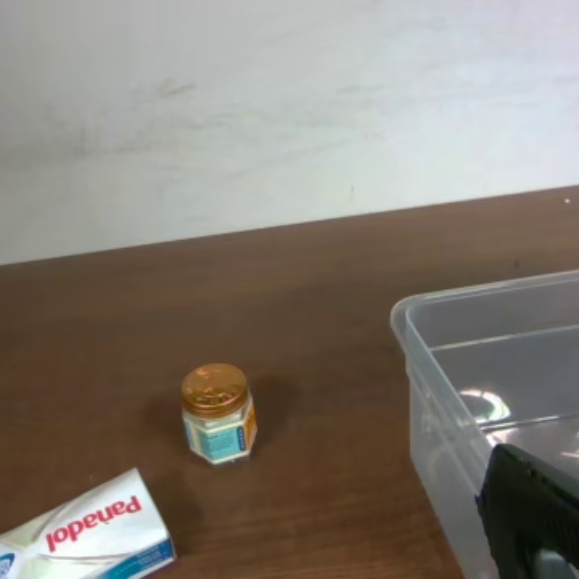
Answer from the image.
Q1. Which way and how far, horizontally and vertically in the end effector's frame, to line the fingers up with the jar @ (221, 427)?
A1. left by 1 cm; down by 13 cm

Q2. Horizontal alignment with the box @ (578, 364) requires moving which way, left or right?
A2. right

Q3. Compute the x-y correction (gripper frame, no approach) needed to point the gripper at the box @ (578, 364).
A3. right by 20 cm; down by 9 cm

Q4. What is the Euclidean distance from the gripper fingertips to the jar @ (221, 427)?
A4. 22 cm

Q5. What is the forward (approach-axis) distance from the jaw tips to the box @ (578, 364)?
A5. 18 cm

